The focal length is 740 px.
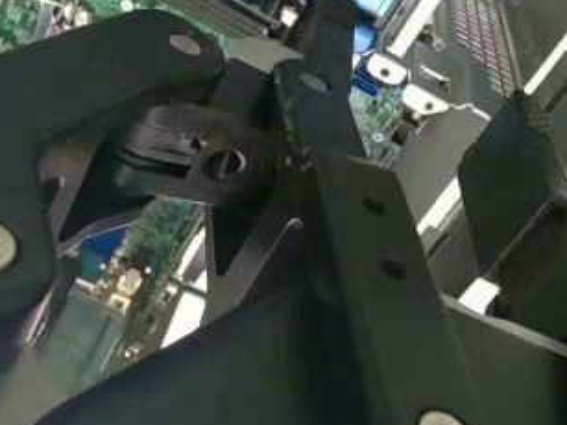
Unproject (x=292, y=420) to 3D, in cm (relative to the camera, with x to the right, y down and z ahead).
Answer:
(0.1, 1.9, 6.9)

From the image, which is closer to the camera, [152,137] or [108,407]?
[108,407]

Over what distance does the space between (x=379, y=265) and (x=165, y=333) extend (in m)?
0.397

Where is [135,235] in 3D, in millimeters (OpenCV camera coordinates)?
(-91, 13, 475)

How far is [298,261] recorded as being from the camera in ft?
0.307

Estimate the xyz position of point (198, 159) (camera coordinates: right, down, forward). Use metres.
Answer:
(-0.012, -0.008, 0.105)

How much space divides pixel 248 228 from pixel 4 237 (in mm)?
45

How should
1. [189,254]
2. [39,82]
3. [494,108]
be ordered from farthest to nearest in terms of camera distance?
[189,254] → [494,108] → [39,82]

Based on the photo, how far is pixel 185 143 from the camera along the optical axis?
4.04 inches

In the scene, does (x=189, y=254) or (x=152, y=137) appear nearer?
(x=152, y=137)

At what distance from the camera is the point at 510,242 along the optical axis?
0.123 metres

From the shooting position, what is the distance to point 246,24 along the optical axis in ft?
1.214

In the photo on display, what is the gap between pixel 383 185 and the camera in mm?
90

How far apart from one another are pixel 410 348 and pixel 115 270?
41.6cm

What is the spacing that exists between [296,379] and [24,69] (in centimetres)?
4.7

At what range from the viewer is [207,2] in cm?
36.7

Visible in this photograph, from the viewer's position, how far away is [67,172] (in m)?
0.088

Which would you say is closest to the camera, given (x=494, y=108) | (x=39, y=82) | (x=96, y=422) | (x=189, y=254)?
(x=96, y=422)

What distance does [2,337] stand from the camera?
67 mm

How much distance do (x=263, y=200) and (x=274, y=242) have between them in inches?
0.49

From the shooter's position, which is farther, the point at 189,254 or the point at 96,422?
the point at 189,254

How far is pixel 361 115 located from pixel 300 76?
0.948 ft

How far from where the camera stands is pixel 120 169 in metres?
0.102
